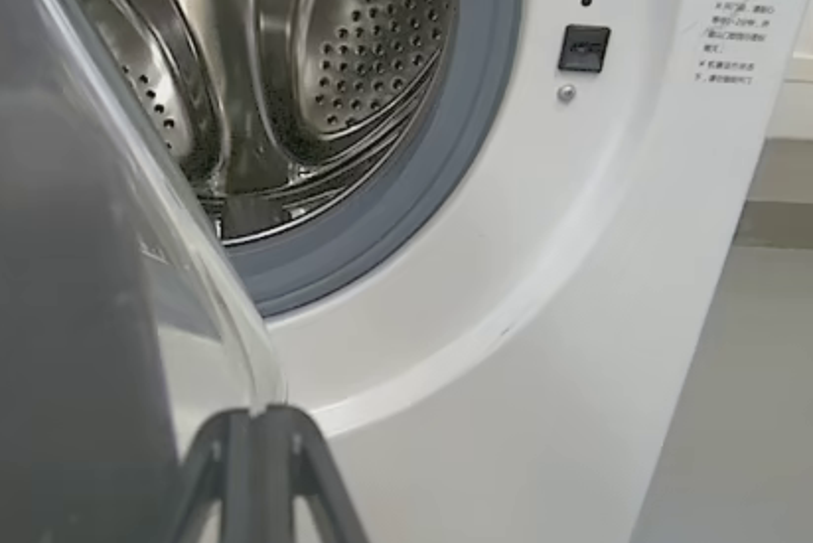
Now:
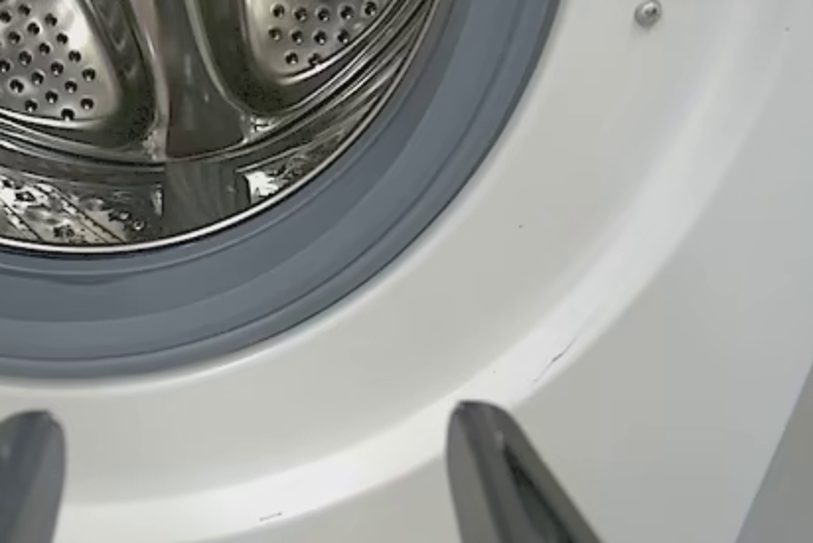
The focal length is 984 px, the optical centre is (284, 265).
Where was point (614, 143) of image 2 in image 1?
[545, 182]
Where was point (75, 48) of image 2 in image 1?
[160, 102]
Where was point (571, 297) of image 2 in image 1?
[515, 291]
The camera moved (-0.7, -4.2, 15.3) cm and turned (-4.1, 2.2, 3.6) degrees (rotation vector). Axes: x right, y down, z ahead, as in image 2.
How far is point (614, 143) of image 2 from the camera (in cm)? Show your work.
Match in image 1: (545, 182)
Lens distortion: small
Without the rotation = (545, 182) rotated by (4.1, -2.2, -3.6) degrees = (499, 97)
Parallax in x = 499 - 614 = -115 px
Pixels from centre = 499 - 284 = 215 px
Depth = (focal length * move right - pixels from centre * move ahead) / parallax = (984 * (-0.7) - 215 * 15.3) / (-115) = (-688.8 - 3289.5) / (-115) = -3978.3 / (-115) = 34.6 cm
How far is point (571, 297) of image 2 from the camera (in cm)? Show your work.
Match in image 1: (515, 291)
Lens distortion: small
Without the rotation = (515, 291) rotated by (4.1, -2.2, -3.6) degrees = (475, 207)
Parallax in x = 475 - 571 = -96 px
Pixels from centre = 475 - 284 = 191 px
Depth = (focal length * move right - pixels from centre * move ahead) / parallax = (984 * (-0.7) - 191 * 15.3) / (-96) = (-688.8 - 2922.3) / (-96) = -3611.1 / (-96) = 37.6 cm
